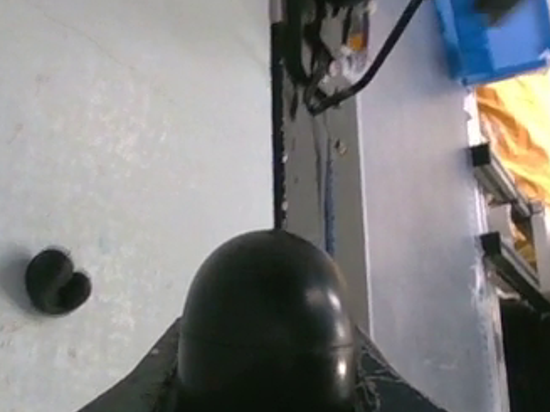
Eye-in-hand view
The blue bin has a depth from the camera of 0.87 metres.
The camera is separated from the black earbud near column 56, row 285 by 0.26 metres.
